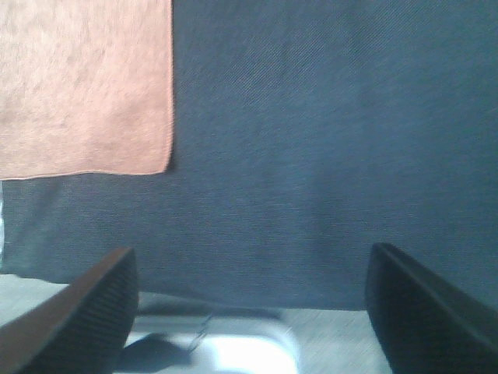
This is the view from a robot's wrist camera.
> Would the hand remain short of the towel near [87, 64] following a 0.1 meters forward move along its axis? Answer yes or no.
Yes
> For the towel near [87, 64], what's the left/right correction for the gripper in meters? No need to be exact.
Left 0.14 meters
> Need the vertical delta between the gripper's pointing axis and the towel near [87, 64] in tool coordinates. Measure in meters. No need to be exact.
Up 0.04 meters
